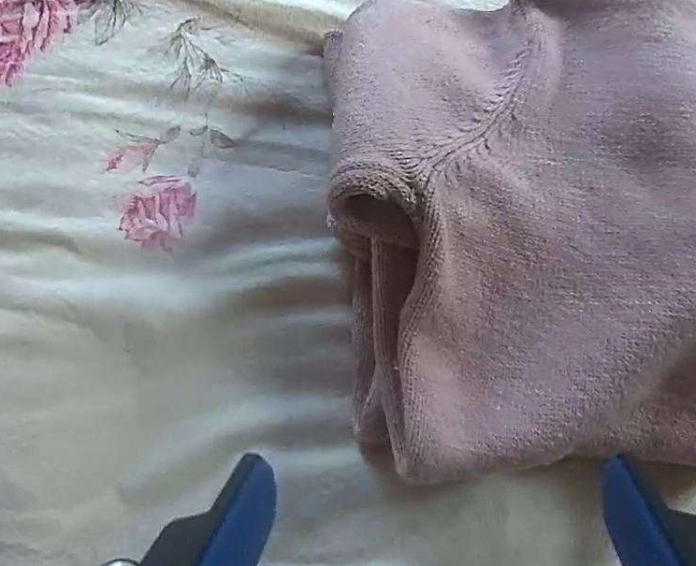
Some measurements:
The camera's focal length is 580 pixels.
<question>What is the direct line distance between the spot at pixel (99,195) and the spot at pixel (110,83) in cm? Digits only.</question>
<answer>6.9</answer>
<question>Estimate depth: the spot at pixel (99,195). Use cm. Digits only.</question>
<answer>26.2</answer>
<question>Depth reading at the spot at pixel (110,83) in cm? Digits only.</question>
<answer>28.3</answer>
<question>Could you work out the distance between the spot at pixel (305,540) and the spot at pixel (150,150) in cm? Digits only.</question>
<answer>20.3</answer>
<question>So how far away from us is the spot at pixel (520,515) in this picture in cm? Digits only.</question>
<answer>25.1</answer>
